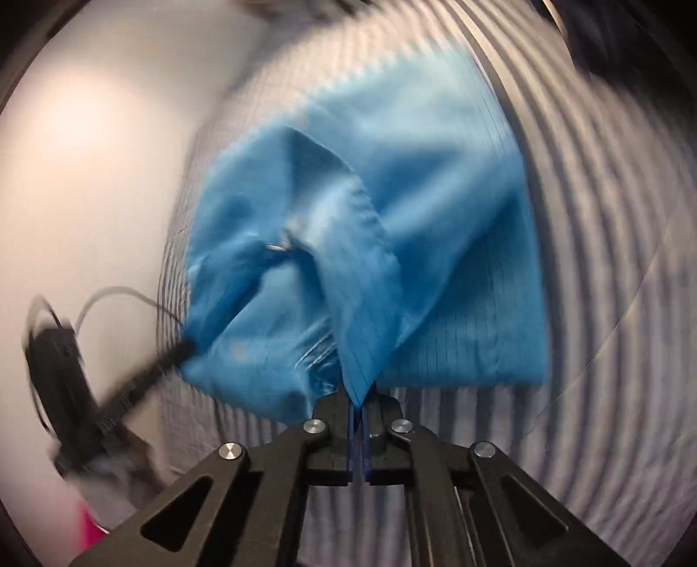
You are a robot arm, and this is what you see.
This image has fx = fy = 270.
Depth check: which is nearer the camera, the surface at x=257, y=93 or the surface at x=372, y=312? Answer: the surface at x=372, y=312
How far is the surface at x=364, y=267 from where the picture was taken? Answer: around 107 mm
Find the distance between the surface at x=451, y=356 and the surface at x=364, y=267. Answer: around 63 mm
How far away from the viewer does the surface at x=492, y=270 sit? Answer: around 121 mm
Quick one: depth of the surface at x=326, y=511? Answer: around 176 mm
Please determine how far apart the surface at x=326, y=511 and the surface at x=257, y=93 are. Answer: around 613 mm
